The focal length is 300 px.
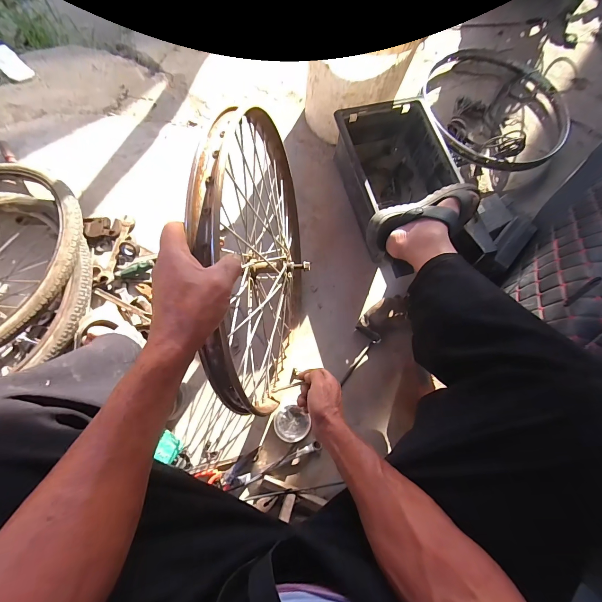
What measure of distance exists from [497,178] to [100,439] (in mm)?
1208

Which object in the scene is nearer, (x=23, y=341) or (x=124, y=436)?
(x=124, y=436)

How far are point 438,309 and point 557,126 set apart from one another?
3.322 ft

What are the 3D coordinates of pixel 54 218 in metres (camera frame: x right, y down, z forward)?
(-0.627, -0.210, 0.767)

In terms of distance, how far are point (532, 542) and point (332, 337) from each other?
50.7cm

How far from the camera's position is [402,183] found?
909 millimetres

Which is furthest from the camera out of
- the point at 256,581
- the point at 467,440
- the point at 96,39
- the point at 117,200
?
the point at 96,39

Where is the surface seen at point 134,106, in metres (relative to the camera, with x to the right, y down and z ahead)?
(-0.548, -0.642, 0.996)

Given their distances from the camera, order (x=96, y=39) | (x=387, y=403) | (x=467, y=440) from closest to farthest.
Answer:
(x=467, y=440) < (x=387, y=403) < (x=96, y=39)

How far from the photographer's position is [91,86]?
3.328 ft

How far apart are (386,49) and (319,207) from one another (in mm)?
386

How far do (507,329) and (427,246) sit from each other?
0.229 metres

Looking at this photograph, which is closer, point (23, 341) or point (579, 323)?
point (579, 323)

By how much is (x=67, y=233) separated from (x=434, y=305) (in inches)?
32.46

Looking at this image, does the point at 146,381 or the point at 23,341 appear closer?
the point at 146,381

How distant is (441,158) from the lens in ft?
2.682

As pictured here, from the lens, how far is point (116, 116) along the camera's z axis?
0.978 meters

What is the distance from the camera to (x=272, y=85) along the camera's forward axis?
3.409 ft

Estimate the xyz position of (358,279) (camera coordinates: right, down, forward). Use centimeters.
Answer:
(15.9, -6.0, 84.5)

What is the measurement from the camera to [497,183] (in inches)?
38.68

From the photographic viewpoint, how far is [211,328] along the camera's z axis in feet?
0.943

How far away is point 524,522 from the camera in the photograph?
0.370 m

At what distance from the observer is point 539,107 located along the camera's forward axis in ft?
3.516
